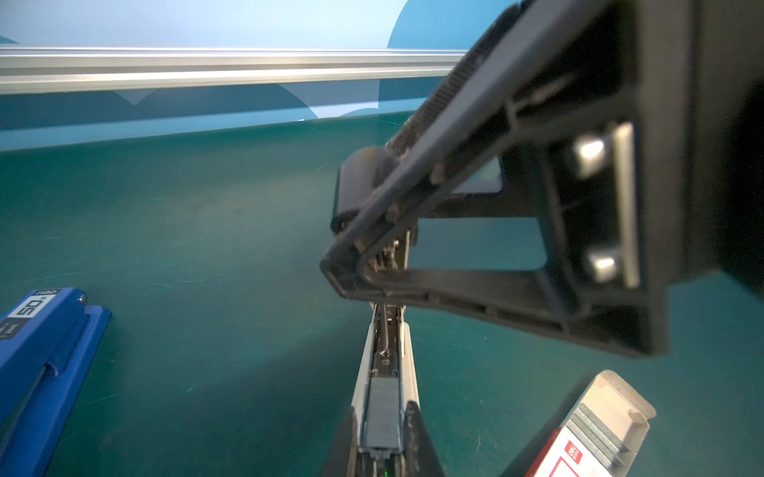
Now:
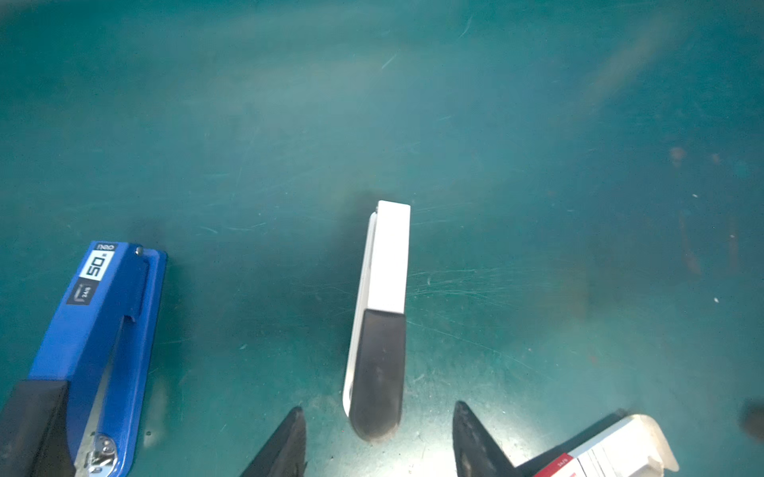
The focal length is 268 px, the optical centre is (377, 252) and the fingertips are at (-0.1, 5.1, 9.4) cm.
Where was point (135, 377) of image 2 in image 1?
[42, 440]
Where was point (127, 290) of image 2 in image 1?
[58, 336]
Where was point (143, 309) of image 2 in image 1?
[71, 362]
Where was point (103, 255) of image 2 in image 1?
[41, 298]
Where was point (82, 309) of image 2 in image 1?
[2, 343]
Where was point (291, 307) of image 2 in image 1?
[247, 340]
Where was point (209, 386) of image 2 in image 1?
[142, 442]
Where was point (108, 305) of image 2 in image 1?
[32, 345]
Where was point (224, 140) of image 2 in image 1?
[185, 220]
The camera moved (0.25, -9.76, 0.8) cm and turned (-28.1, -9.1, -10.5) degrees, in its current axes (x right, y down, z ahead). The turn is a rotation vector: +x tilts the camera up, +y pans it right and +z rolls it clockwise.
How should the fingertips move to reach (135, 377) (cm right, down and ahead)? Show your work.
In image 1: (42, 440)
Lens distortion: small
With the camera's turn undone = (42, 440) rotated by (28.1, 9.1, 10.5) degrees = (154, 230)
Parallax in y = 230 - 377 = -147 px
Pixels from centre = 230 - 252 = -22 px
Depth = (focal length * move down - pixels from centre * move ahead) / parallax = (268 * (-9.76) - (-22) * 0.8) / (-147) = (-2615.68 - (-17.6)) / (-147) = -2598.08 / (-147) = 17.7 cm
Right of the camera ≈ -16.0 cm
Down from the camera ≈ 7.7 cm
Offset = (right, down, depth) - fingertips = (-16.0, 7.7, 17.7) - (-0.1, 5.1, 9.4) = (-15.9, 2.6, 8.3) cm
Is that point where the fingertips would close? no
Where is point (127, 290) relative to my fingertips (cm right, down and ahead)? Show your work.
In image 1: (58, 336)
Lens distortion: small
With the camera's turn undone = (58, 336) rotated by (28.1, 9.1, 10.5) degrees = (143, 151)
Parallax in y = 151 - 290 = -139 px
Pixels from centre = 151 - 252 = -101 px
Depth = (focal length * move down - pixels from centre * move ahead) / parallax = (268 * (-9.76) - (-101) * 0.8) / (-139) = (-2615.68 - (-80.8)) / (-139) = -2534.88 / (-139) = 18.2 cm
Right of the camera ≈ -17.0 cm
Down from the camera ≈ 2.4 cm
Offset = (right, down, depth) - fingertips = (-17.0, 2.4, 18.2) - (-0.1, 5.1, 9.4) = (-16.9, -2.7, 8.8) cm
Is that point where the fingertips would close? no
